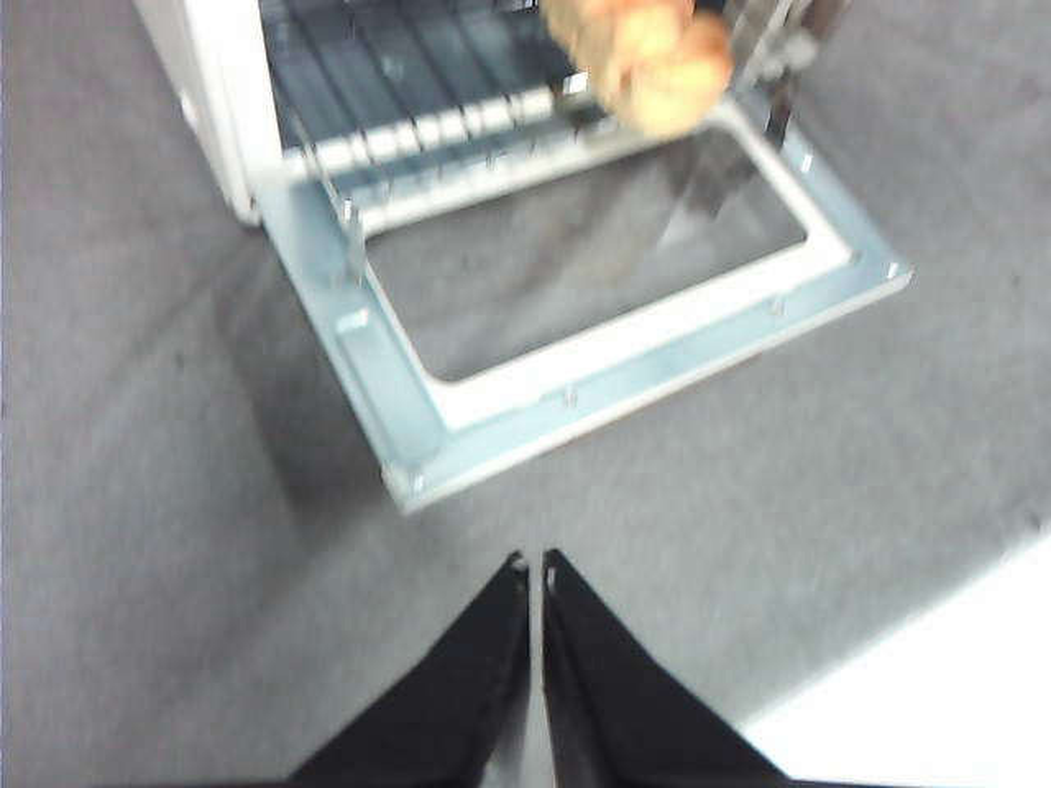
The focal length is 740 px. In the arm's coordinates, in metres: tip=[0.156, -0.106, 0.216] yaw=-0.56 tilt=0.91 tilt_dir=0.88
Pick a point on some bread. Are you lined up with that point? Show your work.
Bread: at (649, 56)
Spot straight below the gripper: (461, 710)
Error right in the picture: about 0.060 m
Error up in the picture: about 0.242 m
Picture right, in the arm's axes = (cos(yaw), sin(yaw)) = (cos(-0.56), sin(-0.56)) = (0.847, -0.531)
Picture up, in the arm's axes = (-sin(yaw), cos(yaw)) = (0.531, 0.847)
Move = error right * picture right + error up * picture up = 0.060 * (0.847, -0.531) + 0.242 * (0.531, 0.847) = (0.179, 0.173) m
Target = tip + move = (0.156, -0.106) + (0.179, 0.173) = (0.335, 0.067) m
Length of the move = sqrt(0.179^2 + 0.173^2) = 0.249 m
Lined up (within 0.02 m)? 0.249 >= 0.02, so no
